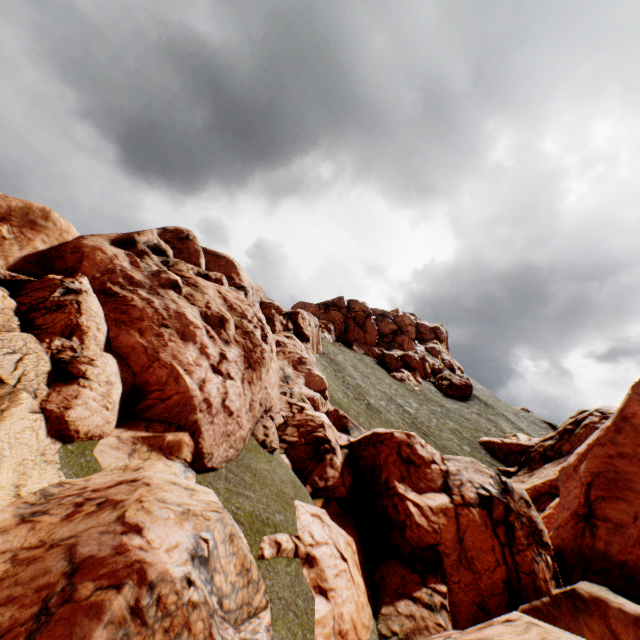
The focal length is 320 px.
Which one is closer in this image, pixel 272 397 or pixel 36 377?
pixel 36 377

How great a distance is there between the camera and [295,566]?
8469mm

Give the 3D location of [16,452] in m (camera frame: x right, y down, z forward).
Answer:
(-5.41, 2.36, 5.70)

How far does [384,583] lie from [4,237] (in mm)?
15791

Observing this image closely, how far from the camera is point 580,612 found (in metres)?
10.2

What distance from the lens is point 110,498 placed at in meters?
4.98

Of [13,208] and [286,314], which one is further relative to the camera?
[286,314]

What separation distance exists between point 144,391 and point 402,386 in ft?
170

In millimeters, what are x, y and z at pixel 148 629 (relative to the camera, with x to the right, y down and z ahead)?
(-1756, 3170, 3277)

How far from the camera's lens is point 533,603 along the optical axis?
10.4 m

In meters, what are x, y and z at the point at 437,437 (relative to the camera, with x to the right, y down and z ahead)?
(14.66, 14.66, 39.94)

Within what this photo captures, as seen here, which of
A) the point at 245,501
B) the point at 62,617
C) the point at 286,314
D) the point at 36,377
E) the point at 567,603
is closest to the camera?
the point at 62,617

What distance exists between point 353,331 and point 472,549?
54.7 metres

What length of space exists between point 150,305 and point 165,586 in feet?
28.8

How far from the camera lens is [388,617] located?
9414 millimetres

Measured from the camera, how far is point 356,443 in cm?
1498

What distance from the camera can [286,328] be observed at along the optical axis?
41.1 metres

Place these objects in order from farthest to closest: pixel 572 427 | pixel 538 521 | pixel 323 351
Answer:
1. pixel 323 351
2. pixel 572 427
3. pixel 538 521

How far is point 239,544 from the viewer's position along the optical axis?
5.05 meters

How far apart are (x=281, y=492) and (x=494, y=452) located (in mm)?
40627

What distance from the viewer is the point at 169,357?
9.73 m

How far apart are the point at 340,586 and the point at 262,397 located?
6.46 m
